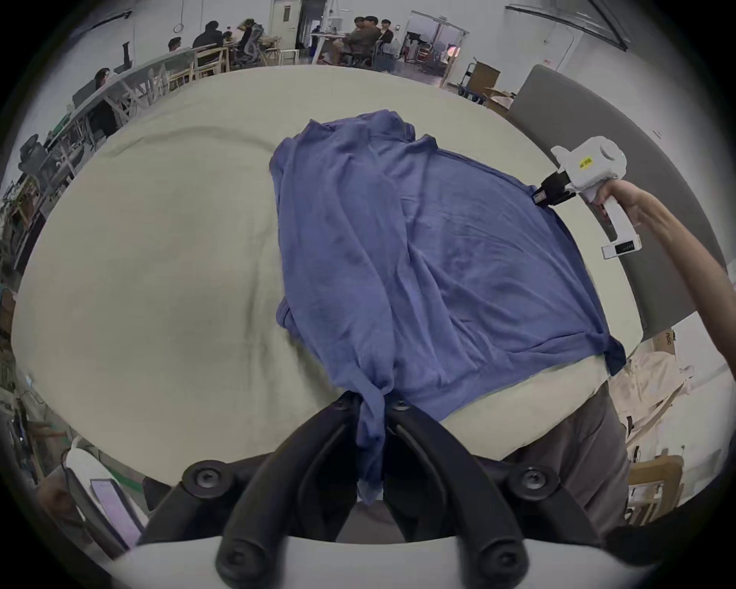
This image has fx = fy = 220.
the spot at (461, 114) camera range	56 centimeters.
